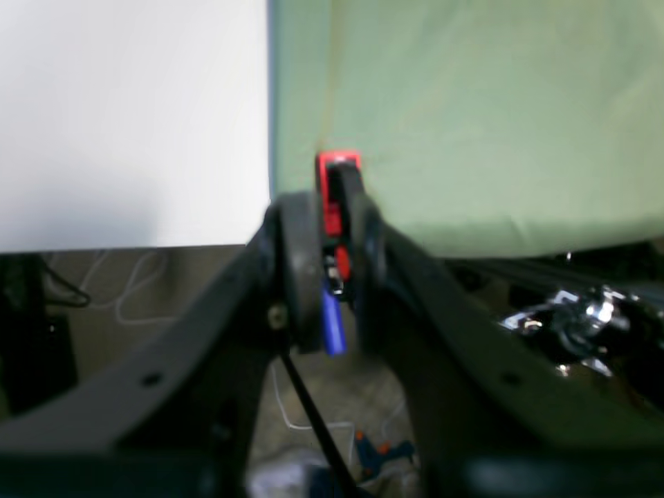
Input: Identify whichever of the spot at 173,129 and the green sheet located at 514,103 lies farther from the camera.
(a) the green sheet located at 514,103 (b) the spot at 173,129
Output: (a) the green sheet located at 514,103
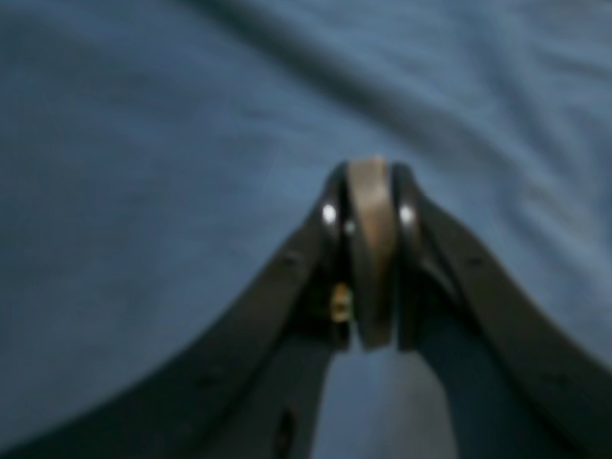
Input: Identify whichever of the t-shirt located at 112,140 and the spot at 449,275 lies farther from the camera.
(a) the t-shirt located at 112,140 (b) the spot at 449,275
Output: (a) the t-shirt located at 112,140
